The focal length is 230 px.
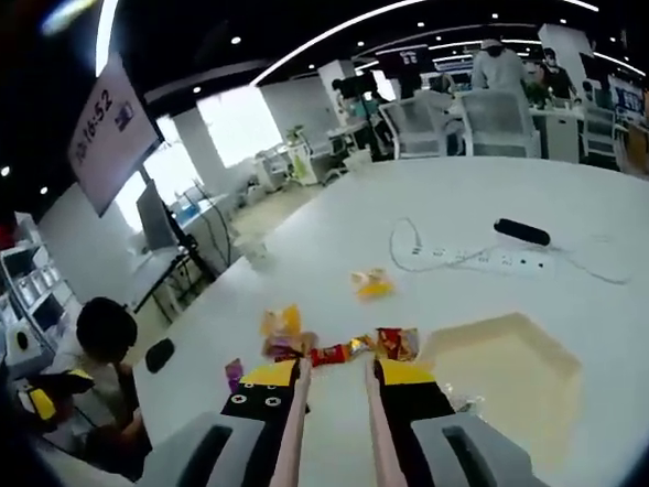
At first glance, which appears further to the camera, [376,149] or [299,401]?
[376,149]

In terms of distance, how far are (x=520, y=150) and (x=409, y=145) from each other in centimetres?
96.4

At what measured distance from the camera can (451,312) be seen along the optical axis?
273 millimetres

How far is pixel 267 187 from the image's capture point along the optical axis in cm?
469.6

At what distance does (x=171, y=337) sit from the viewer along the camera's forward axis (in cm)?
47.0

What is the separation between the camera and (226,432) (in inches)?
1.83

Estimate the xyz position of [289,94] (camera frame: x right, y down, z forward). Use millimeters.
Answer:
(-966, -3892, 5134)

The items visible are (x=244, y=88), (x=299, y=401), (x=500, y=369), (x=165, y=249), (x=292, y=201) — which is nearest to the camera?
(x=299, y=401)

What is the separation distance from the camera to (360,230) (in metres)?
0.545

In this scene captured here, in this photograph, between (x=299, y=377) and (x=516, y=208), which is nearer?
(x=299, y=377)

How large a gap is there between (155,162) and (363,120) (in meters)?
3.946

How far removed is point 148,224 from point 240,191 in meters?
4.346

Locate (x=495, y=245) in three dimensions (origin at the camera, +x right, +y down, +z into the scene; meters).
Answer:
(0.300, 0.000, 0.331)

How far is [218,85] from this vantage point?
3.850m

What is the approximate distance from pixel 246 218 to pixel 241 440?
13.643 feet

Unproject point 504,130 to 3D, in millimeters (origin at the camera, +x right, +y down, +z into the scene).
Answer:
(1117, -739, 1019)

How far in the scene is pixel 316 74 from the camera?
5.520m

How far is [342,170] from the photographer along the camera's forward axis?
150.92 inches

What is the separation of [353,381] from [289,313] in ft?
0.542

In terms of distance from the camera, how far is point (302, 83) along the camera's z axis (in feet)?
17.358

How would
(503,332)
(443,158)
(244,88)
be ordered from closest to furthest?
(503,332), (443,158), (244,88)

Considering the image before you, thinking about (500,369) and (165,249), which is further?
(165,249)

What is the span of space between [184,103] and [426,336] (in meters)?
5.446
